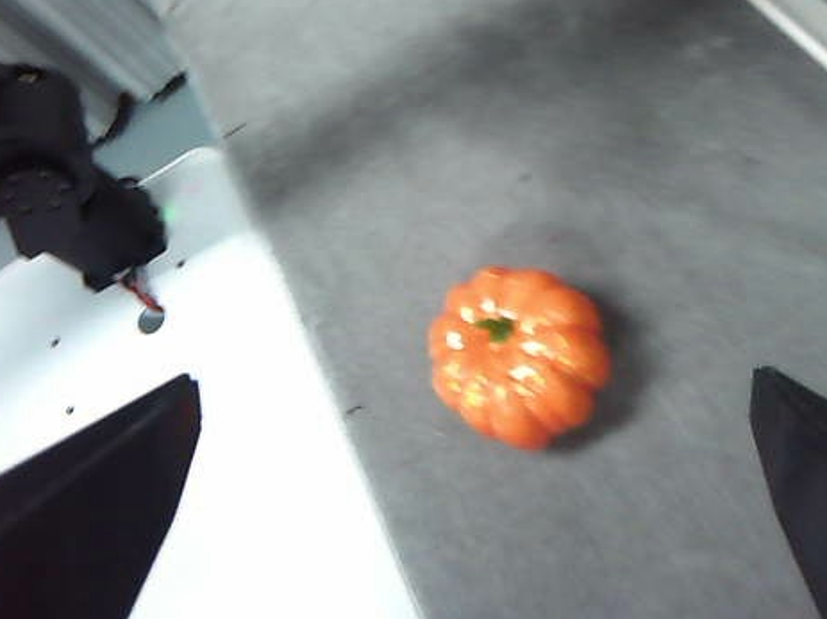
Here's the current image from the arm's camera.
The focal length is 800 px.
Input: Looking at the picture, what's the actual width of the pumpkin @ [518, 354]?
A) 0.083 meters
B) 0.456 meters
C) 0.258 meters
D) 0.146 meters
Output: A
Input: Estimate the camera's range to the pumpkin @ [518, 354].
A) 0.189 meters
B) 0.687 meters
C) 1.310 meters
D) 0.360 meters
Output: D
